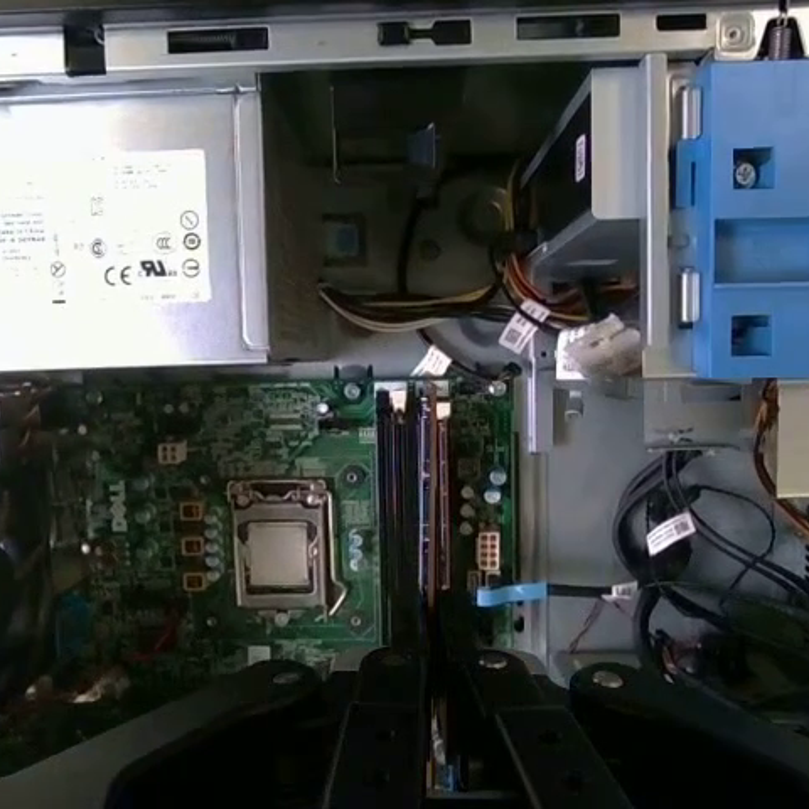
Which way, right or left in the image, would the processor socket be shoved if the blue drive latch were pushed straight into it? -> left
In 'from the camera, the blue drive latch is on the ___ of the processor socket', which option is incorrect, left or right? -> left
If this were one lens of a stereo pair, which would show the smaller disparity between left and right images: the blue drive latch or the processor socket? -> the processor socket
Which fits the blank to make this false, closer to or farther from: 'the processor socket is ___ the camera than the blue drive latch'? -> closer to
